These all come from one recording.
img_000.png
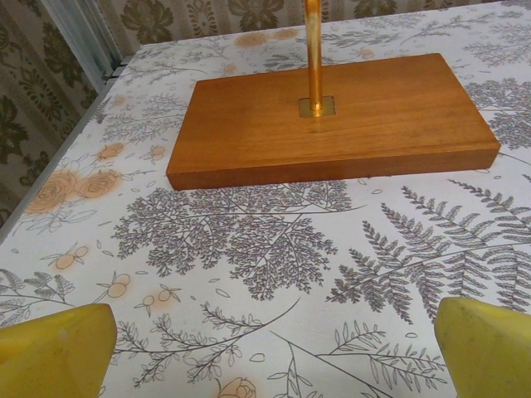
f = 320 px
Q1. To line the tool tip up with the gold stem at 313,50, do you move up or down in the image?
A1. Up

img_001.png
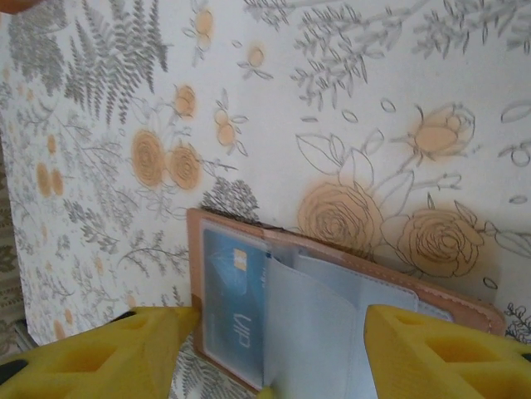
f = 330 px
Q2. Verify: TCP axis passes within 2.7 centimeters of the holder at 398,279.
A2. No

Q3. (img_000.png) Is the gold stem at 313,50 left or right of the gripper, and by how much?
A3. 2.6 centimeters to the right

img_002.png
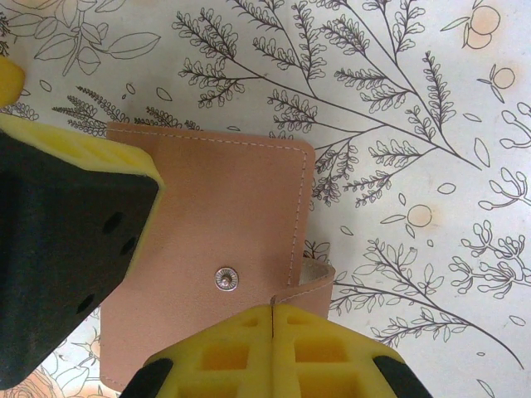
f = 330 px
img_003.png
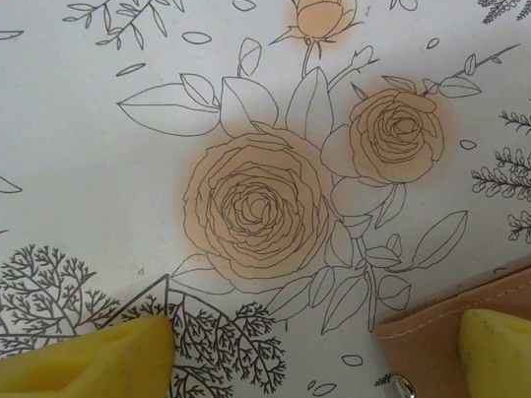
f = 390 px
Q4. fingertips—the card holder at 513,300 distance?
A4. ~4.9 centimeters

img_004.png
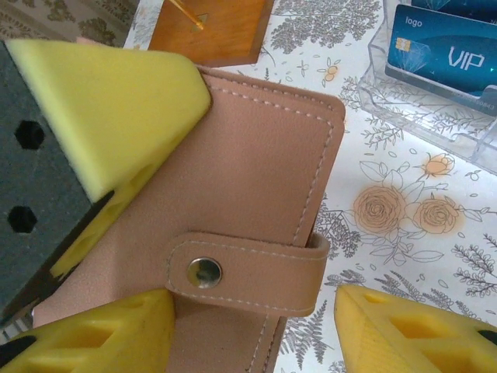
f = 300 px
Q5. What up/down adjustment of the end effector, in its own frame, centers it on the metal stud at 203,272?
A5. 1.9 centimeters up

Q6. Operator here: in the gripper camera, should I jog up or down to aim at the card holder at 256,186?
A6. Up

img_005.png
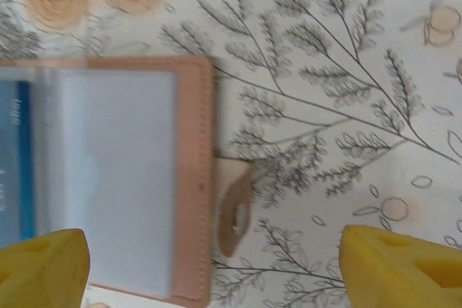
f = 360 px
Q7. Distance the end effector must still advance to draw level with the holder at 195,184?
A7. ~4.7 centimeters

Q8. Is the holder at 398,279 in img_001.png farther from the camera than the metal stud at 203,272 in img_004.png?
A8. Yes

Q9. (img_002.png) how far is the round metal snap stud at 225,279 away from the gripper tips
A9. ~3.2 centimeters

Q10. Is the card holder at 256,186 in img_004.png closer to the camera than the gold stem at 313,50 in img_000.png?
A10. Yes

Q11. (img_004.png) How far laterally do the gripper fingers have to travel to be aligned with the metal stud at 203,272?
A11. 1.3 centimeters to the left

